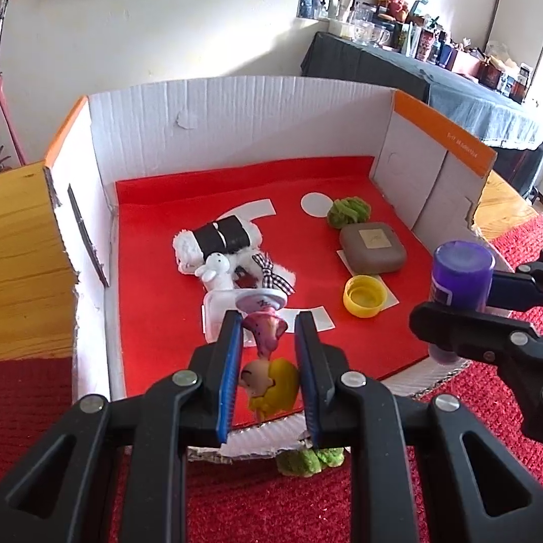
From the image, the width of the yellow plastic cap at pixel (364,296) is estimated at 3.1 cm.
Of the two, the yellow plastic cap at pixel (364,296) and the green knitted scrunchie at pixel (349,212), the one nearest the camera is the yellow plastic cap.
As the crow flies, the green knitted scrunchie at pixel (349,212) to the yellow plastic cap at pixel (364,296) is 7.3 cm.
